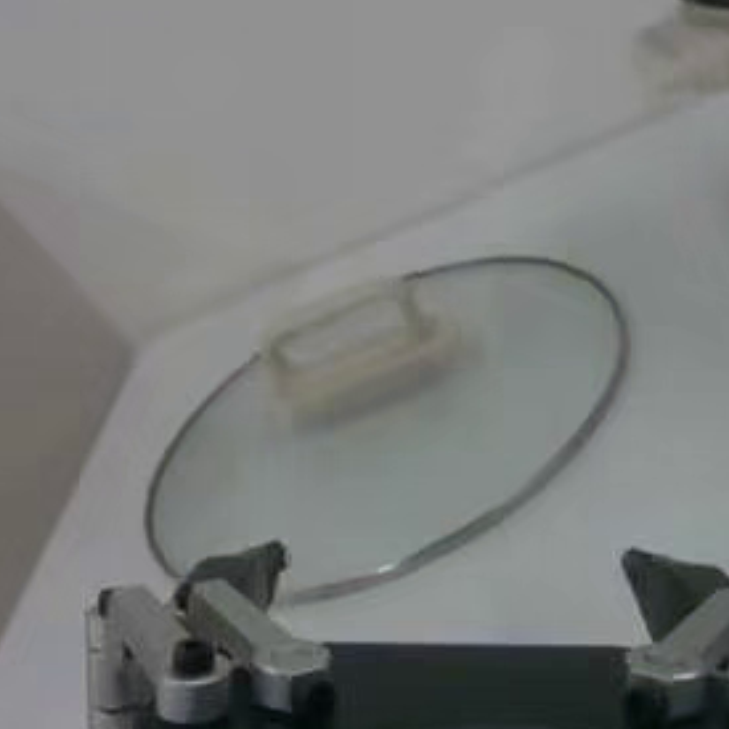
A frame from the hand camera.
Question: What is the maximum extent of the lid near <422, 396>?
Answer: 274 mm.

